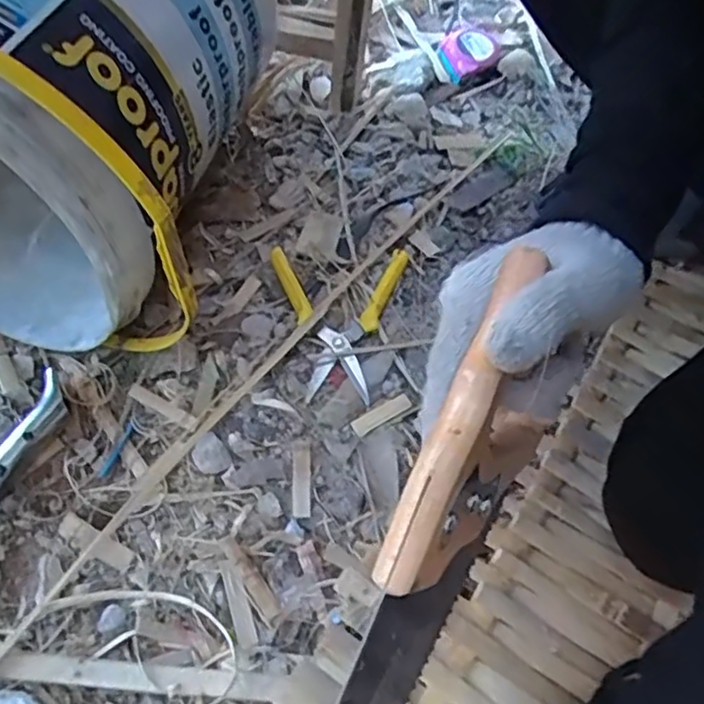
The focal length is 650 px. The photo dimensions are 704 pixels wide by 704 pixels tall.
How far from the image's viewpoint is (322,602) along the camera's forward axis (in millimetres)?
502

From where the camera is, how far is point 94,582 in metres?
0.497

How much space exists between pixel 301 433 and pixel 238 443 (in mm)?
58

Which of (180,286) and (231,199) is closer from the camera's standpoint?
(180,286)

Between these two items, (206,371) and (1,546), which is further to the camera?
(206,371)

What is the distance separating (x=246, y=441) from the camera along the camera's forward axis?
57.1 centimetres

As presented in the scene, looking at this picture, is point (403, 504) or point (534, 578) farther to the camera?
point (534, 578)

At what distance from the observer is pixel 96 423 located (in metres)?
0.569

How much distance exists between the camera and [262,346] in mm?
614

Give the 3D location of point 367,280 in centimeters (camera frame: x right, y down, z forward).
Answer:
(1.3, -7.1, 67.3)

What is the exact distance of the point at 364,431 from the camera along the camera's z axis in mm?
587

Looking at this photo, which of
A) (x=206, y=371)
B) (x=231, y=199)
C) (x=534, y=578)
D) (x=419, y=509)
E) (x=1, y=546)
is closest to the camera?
(x=419, y=509)

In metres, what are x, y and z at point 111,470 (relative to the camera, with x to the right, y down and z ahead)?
(-0.214, 0.106, 0.548)

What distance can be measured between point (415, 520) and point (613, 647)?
22.8cm

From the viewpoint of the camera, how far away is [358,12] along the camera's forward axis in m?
0.696

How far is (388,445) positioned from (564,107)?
20.09 inches

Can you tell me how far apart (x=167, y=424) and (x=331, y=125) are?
1.354 ft

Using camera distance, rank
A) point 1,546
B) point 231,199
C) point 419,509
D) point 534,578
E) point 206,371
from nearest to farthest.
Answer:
point 419,509, point 534,578, point 1,546, point 206,371, point 231,199

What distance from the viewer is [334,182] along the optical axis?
2.418 feet

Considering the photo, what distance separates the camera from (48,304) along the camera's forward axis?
61.1cm

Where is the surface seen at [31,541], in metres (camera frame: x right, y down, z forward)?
(-0.273, 0.162, 0.513)

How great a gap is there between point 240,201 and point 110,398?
0.269m

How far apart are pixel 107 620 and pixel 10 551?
0.108 metres
